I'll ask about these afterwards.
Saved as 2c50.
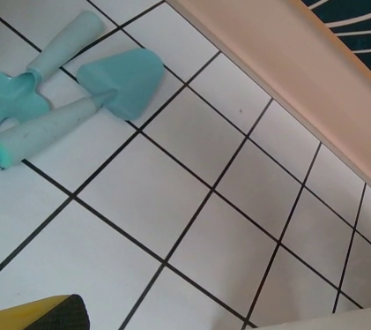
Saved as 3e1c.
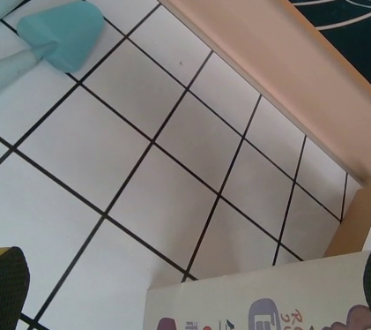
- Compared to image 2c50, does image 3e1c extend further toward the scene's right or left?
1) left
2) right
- 2) right
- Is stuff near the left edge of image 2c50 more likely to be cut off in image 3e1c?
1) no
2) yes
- 2) yes
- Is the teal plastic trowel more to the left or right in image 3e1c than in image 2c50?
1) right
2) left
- 2) left
